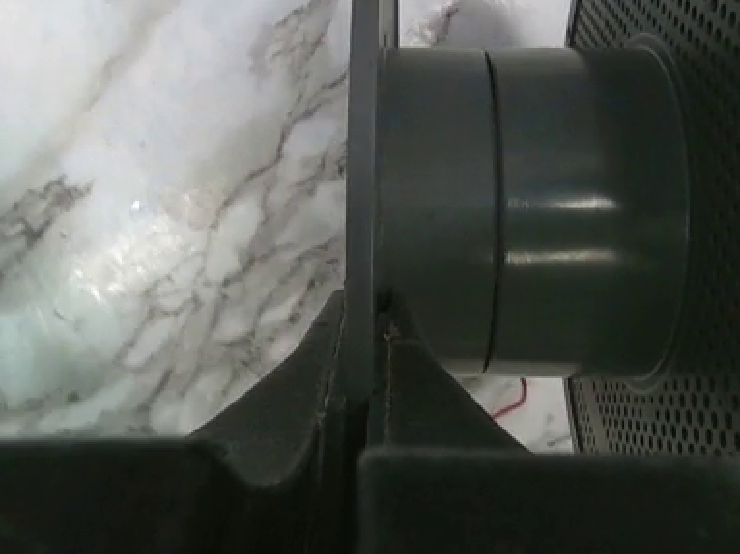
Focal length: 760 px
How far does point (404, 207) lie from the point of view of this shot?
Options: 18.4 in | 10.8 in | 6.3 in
6.3 in

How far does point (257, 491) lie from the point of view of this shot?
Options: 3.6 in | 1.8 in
1.8 in

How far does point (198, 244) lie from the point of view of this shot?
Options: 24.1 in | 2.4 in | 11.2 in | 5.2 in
11.2 in

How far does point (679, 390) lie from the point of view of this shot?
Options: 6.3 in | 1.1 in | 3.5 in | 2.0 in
6.3 in

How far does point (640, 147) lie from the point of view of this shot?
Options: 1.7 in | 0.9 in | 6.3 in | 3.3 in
6.3 in

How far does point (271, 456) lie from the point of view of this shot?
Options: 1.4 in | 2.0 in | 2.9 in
2.9 in

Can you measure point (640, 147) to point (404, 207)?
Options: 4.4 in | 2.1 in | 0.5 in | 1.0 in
2.1 in

